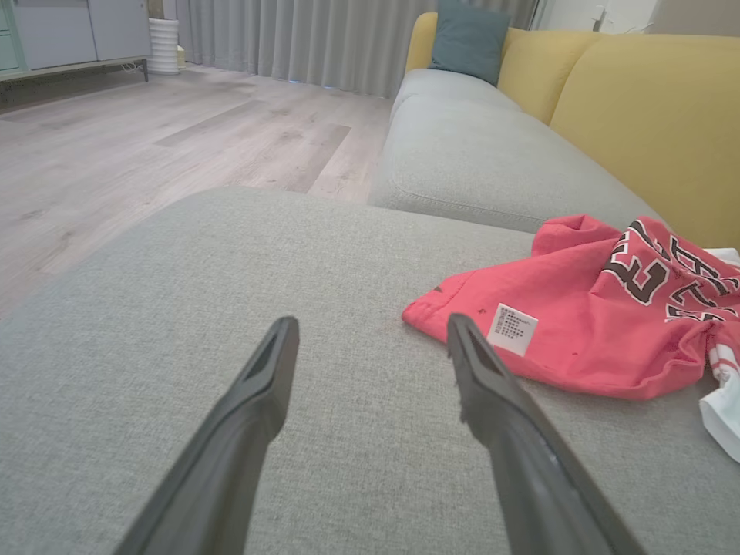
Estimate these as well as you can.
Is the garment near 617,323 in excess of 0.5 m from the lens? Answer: No
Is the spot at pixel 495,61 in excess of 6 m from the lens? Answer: No
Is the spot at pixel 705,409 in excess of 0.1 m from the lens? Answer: Yes
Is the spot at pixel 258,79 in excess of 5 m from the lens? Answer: No
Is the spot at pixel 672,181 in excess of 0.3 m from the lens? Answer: Yes
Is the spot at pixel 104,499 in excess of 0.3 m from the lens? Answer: No
